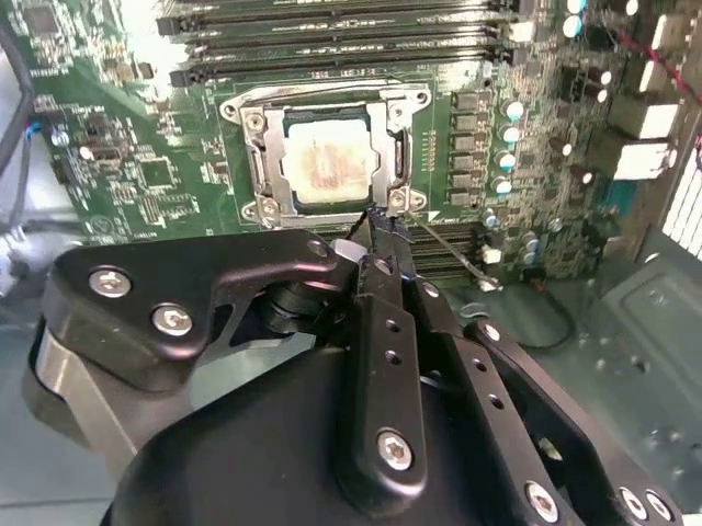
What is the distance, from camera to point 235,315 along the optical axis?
0.310ft

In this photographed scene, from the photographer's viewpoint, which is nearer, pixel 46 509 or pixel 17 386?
pixel 46 509

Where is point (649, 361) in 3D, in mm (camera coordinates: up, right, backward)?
(-45, 135, -193)

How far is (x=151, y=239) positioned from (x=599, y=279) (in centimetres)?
26.9

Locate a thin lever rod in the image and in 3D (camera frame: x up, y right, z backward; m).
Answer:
(451, 248), at (0.008, 0.060, -0.256)

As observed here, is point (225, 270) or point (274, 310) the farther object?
point (274, 310)

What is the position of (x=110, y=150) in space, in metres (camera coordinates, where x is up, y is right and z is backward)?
(0.056, -0.121, -0.218)

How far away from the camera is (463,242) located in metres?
0.255

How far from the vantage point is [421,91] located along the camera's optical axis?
0.688 ft

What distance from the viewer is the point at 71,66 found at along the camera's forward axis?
199 mm

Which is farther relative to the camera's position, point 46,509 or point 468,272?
point 468,272

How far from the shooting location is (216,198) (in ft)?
0.780

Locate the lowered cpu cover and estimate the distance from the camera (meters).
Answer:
(255, 155), 0.218 meters

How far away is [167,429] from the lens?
0.060 metres

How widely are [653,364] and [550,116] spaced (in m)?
0.127

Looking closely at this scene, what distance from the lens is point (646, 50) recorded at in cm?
19.3

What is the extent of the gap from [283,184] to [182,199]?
58 millimetres

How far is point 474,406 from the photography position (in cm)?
7.9

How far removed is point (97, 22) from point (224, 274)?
0.568 feet
